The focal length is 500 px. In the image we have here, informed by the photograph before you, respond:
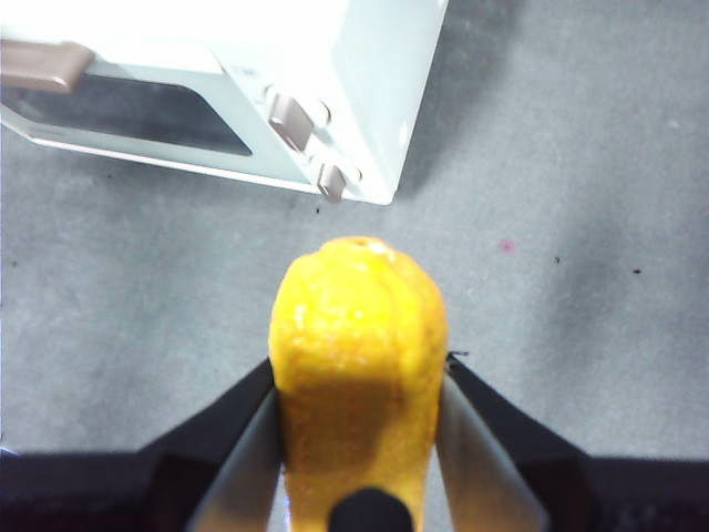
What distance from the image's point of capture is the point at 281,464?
112 mm

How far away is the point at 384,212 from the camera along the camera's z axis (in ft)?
1.363

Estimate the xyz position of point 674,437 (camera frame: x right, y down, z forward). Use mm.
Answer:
(202, 113, 326)

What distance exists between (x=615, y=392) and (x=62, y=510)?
35.8 cm

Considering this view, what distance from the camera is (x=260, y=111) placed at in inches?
11.45

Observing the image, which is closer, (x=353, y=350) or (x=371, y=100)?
(x=353, y=350)

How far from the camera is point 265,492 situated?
10.1cm

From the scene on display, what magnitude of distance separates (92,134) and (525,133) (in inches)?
14.44

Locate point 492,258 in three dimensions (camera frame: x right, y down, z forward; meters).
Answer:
(0.099, -0.004, 0.385)

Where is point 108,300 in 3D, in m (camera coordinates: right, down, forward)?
(-0.227, 0.033, 0.447)

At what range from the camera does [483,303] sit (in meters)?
0.377

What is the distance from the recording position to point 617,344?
0.349 meters

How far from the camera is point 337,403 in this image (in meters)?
0.096

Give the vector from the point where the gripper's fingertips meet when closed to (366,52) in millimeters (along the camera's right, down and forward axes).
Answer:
(2, -137, 128)

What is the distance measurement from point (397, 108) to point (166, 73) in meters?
0.144

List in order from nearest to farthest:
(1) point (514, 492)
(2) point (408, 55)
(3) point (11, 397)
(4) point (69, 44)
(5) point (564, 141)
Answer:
(1) point (514, 492) → (4) point (69, 44) → (2) point (408, 55) → (5) point (564, 141) → (3) point (11, 397)

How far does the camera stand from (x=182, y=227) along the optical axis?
0.453m

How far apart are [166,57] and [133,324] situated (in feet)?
0.831

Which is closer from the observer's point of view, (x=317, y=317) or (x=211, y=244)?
(x=317, y=317)

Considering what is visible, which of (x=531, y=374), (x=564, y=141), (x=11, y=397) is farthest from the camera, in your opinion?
(x=11, y=397)

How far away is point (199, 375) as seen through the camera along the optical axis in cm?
40.9

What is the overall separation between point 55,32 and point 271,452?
27.5cm

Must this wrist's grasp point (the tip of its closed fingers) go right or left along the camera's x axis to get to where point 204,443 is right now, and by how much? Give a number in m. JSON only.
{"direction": "left", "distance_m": 0.026}

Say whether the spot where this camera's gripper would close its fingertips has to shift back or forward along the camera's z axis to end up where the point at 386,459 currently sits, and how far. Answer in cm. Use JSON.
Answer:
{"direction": "back", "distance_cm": 3.2}

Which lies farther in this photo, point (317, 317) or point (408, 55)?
point (408, 55)

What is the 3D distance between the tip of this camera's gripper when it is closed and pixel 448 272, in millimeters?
265

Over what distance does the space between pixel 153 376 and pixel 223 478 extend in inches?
14.82
